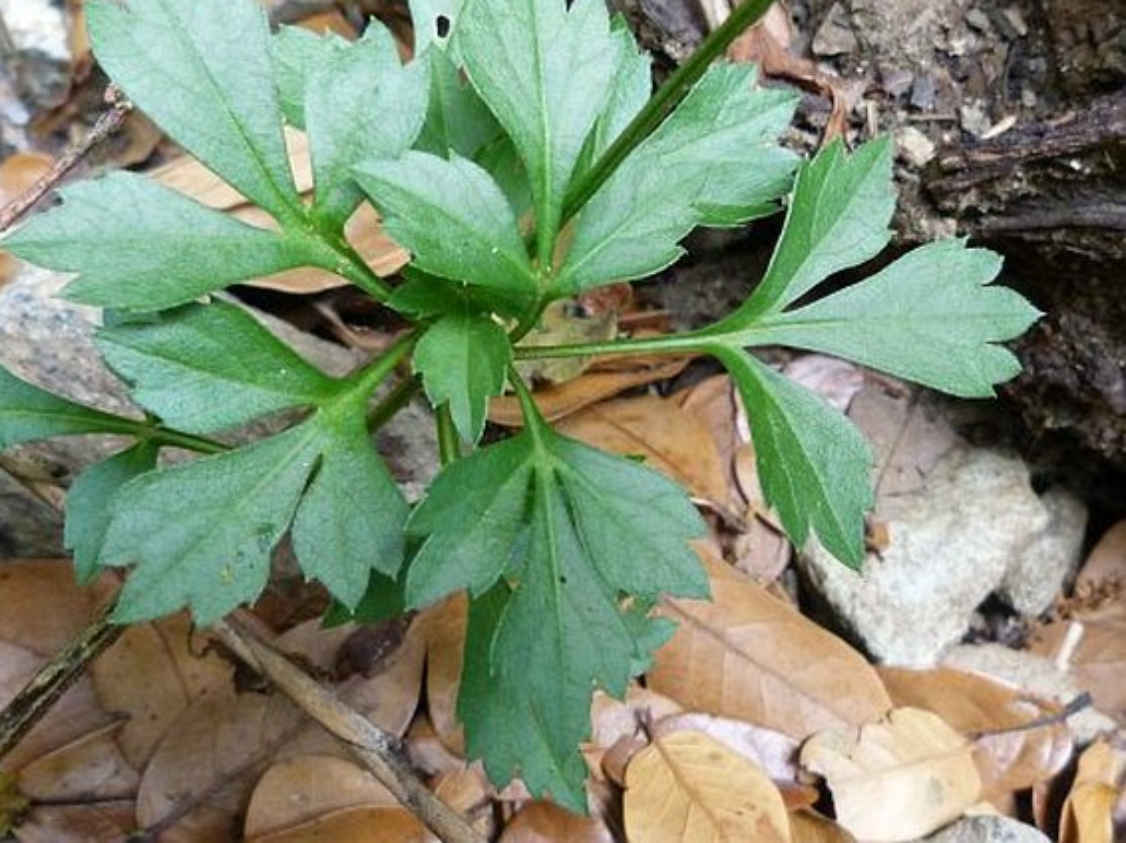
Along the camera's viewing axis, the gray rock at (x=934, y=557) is 45.3 cm out.
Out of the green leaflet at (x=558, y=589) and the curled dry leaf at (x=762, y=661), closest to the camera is the green leaflet.
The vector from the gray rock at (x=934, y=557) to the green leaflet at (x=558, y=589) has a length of 13.9 cm.
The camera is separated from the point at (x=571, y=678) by 34.6 cm.
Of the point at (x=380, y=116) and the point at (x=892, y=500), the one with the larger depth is the point at (x=892, y=500).
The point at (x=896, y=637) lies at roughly 44.3 cm from the camera.
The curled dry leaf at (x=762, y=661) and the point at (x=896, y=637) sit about 3.6 cm from each other.
